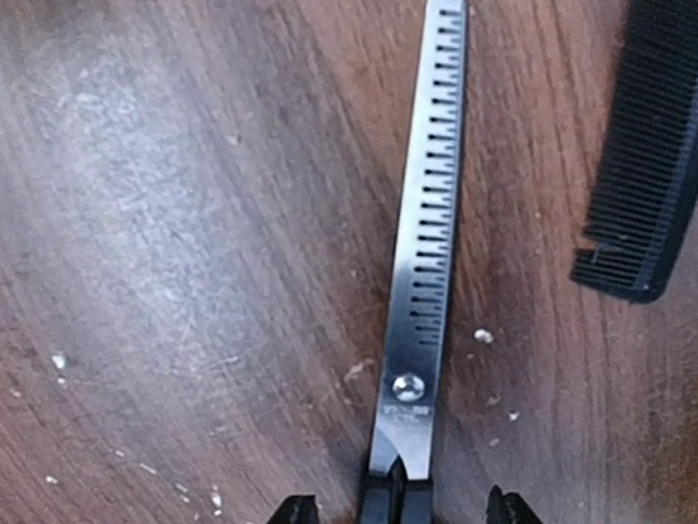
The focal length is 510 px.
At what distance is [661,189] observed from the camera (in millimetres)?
78

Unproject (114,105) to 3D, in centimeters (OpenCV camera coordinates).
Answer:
(-4.1, -2.7, 8.0)

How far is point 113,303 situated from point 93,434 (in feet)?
0.128

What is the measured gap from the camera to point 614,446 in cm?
10.2

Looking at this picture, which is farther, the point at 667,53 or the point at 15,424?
the point at 15,424

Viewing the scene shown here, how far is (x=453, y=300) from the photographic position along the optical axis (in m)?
0.090

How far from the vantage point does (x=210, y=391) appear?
0.329ft

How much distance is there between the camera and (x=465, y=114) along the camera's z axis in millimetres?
78

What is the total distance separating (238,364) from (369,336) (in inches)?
1.04

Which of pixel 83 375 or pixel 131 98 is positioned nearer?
pixel 131 98

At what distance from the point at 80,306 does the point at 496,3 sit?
0.096 m

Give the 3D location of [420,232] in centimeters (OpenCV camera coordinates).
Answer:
(1.2, -0.5, 8.5)

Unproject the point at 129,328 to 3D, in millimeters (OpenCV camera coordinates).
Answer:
(-44, 13, 96)

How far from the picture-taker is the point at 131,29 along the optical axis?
7.5 cm

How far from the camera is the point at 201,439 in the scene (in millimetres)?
105

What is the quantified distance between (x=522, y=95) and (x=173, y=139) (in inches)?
2.31

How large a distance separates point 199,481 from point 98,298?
50 millimetres

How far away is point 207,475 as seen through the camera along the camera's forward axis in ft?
0.360

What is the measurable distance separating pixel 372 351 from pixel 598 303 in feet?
0.145

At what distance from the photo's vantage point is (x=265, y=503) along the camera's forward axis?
0.368 ft

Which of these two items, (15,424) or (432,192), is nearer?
(432,192)
